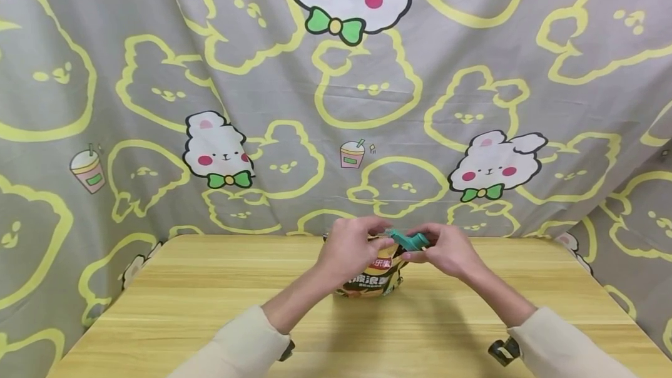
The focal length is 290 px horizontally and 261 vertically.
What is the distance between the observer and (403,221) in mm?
720

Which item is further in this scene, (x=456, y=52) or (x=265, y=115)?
(x=265, y=115)

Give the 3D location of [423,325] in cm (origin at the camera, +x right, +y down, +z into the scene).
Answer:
(16.0, 27.6, 50.8)

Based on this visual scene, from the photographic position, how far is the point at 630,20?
454mm

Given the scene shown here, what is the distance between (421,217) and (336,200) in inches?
8.55

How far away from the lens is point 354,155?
64.5 centimetres

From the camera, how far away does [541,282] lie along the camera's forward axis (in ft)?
1.845

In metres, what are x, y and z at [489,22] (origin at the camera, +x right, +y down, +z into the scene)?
(0.256, -0.306, 0.478)

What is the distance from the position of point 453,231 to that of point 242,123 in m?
0.440

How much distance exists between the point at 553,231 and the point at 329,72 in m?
0.662

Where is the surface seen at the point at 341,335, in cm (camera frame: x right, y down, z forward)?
(1.1, 28.5, 49.9)

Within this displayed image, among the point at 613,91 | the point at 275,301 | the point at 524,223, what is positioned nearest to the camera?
the point at 275,301

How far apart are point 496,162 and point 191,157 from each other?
26.22 inches

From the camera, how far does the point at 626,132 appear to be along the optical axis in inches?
19.33

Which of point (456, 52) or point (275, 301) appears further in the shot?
point (456, 52)

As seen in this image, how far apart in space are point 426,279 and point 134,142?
26.80 inches

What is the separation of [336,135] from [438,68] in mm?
240

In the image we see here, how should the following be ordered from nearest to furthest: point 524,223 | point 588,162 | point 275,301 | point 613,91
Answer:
point 275,301 < point 613,91 < point 588,162 < point 524,223

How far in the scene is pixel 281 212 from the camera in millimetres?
719

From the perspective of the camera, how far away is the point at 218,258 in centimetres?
69.1

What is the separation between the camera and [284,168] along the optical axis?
64.3 cm

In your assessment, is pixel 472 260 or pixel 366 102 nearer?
pixel 472 260

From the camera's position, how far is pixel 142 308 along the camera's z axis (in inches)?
22.54
